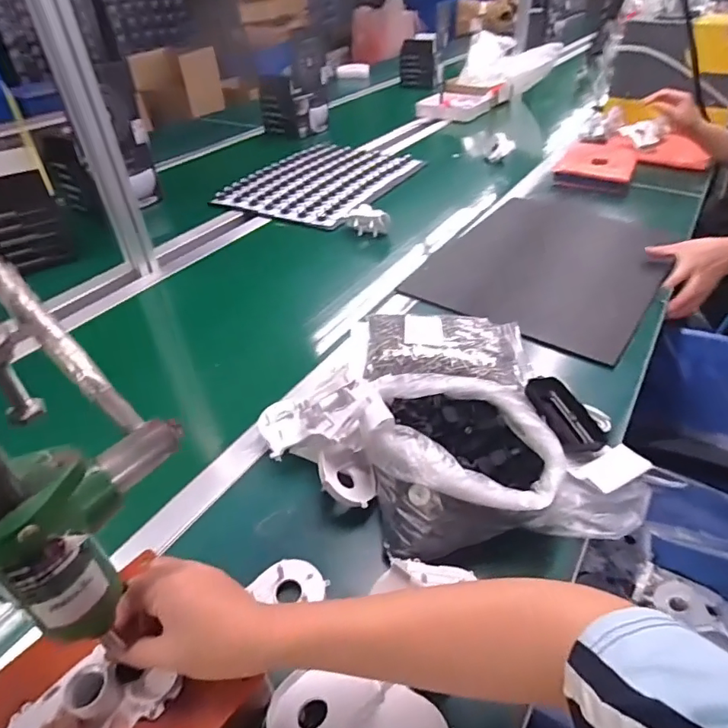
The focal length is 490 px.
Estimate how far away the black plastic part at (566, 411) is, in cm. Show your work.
Opposite edges: (534, 378), (594, 452)
Physical size ≈ 11.5 cm
Size in the image = √((594 - 534)² + (452 - 378)²) = 95 px
Depth = focal length · physical size / size in the image = 490 · 11.5 / 95 = 59.3 cm
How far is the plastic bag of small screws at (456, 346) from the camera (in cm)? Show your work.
Opposite edges: (367, 346), (524, 352)
Physical size ≈ 21.8 cm
Size in the image = √((524 - 367)² + (352 - 346)²) = 157 px
Depth = focal length · physical size / size in the image = 490 · 21.8 / 157 = 68.0 cm
